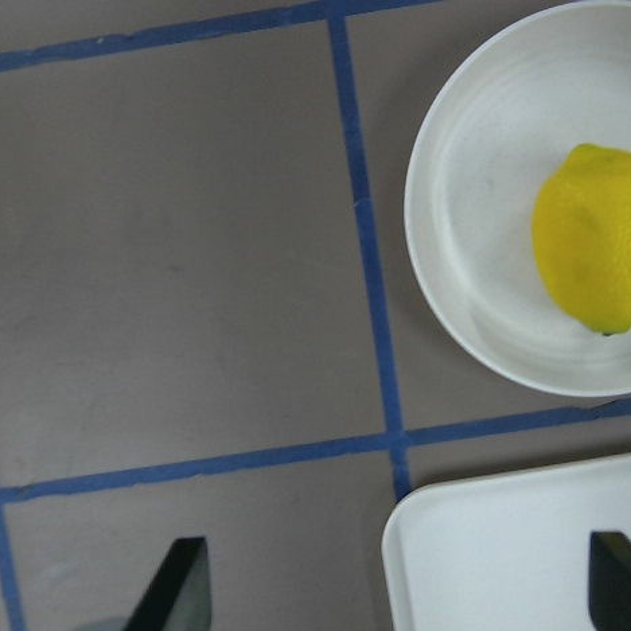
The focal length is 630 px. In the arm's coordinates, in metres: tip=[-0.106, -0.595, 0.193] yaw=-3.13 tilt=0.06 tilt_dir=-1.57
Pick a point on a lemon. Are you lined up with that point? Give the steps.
Lemon: at (604, 225)
Where the gripper would land: (373, 411)
Gap right in the picture ~ 0.104 m
Gap up in the picture ~ 0.094 m
Picture right, in the arm's axes = (cos(yaw), sin(yaw)) = (cos(-3.13), sin(-3.13)) = (-1.000, -0.012)
Picture up, in the arm's axes = (-sin(yaw), cos(yaw)) = (0.012, -1.000)
Move = gap right * picture right + gap up * picture up = 0.104 * (-1.000, -0.012) + 0.094 * (0.012, -1.000) = (-0.103, -0.095) m
Target = tip + move = (-0.106, -0.595) + (-0.103, -0.095) = (-0.209, -0.690) m
Length of the move = sqrt((-0.103)**2 + (-0.095)**2) = 0.140 m
Lined up (within 0.02 m)? 0.140 >= 0.02, so no
